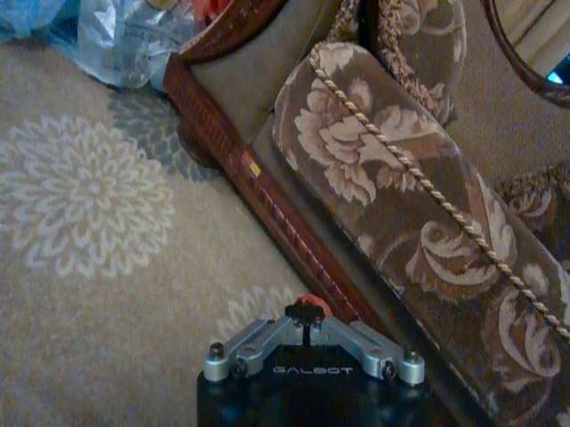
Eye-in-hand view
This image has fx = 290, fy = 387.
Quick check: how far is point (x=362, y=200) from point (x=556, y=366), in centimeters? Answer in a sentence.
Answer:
Point (x=556, y=366) lies at a distance from point (x=362, y=200) of about 38.3 cm.
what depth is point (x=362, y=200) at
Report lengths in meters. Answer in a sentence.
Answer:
Seen from the camera, point (x=362, y=200) lies at a depth of 0.544 m.
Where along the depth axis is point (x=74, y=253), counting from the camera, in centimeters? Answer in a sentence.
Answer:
In this image, the depth of point (x=74, y=253) is roughly 51.6 cm.
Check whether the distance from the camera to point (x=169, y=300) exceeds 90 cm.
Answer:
Nope.
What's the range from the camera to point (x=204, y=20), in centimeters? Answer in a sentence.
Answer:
Point (x=204, y=20) lies at roughly 75.5 cm from the camera.
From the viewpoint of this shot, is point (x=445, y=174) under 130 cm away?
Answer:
Yep.
